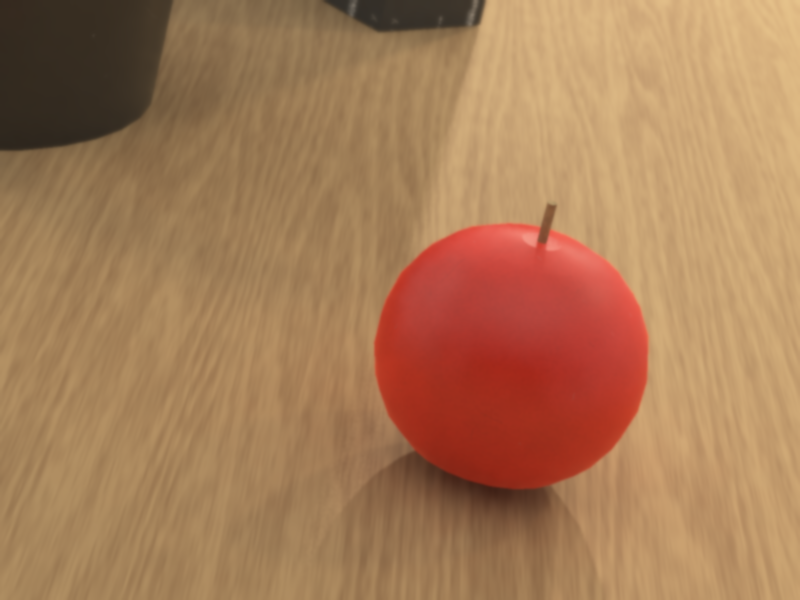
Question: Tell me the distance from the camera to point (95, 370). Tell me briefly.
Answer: 54.7cm, roughly.

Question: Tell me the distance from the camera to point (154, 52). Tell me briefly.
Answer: 70.0cm, roughly.

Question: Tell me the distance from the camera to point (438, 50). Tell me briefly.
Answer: 84.2cm, roughly.

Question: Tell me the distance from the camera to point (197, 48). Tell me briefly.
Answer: 78.3cm, roughly.

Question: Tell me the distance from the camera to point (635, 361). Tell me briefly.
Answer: 51.7cm, roughly.

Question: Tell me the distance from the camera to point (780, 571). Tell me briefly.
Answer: 53.1cm, roughly.

